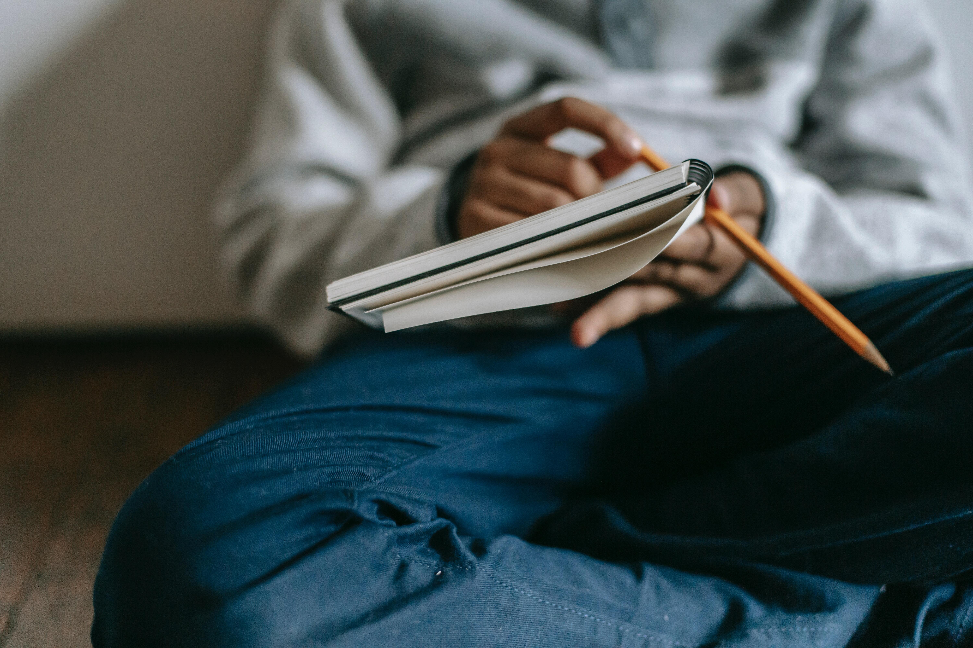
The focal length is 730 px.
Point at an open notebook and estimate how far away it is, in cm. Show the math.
Pixel: (531, 256)
Edge pixels: (330, 308), (703, 200)
Size in the image = sqrt((703 - 330)^2 + (308 - 200)^2) = 388 px
True size ≈ 18.8 cm
Distance = focal length * true size / size in the image = 730 * 18.8 / 388 = 35.4 cm
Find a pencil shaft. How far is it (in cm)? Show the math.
Pixel: (786, 278)
Edge pixels: (642, 150), (891, 373)
Size in the image = sqrt((891 - 642)^2 + (373 - 150)^2) = 334 px
True size ≈ 17.1 cm
Distance = focal length * true size / size in the image = 730 * 17.1 / 334 = 37.4 cm
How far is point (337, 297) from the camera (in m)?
0.350
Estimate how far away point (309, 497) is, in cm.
36.5
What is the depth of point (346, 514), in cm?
36.5
